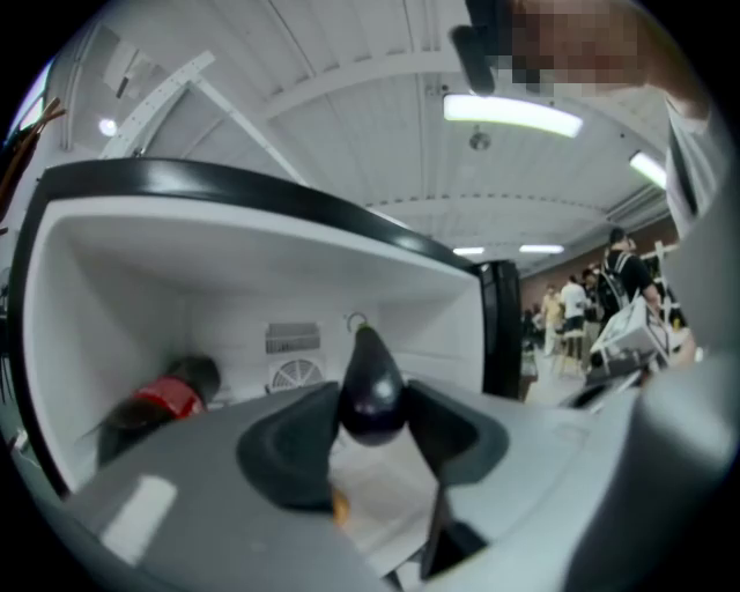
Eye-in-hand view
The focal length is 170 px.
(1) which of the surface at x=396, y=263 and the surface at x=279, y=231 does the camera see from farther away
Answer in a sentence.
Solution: Of the surface at x=396, y=263 and the surface at x=279, y=231, the more distant from the viewpoint is the surface at x=396, y=263.
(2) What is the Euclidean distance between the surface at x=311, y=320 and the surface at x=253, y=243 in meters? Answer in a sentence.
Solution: Between the surface at x=311, y=320 and the surface at x=253, y=243, the distance is 0.217 meters.
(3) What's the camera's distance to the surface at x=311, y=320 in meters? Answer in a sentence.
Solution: Measured from the camera, the surface at x=311, y=320 is 0.280 meters away.
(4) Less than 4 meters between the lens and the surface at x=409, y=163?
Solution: yes
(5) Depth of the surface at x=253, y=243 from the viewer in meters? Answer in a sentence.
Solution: Seen from the camera, the surface at x=253, y=243 lies at a depth of 0.078 meters.
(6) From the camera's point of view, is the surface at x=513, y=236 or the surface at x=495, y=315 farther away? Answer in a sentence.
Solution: When the surface at x=495, y=315 and the surface at x=513, y=236 are compared by camera distance, the farther is the surface at x=513, y=236.
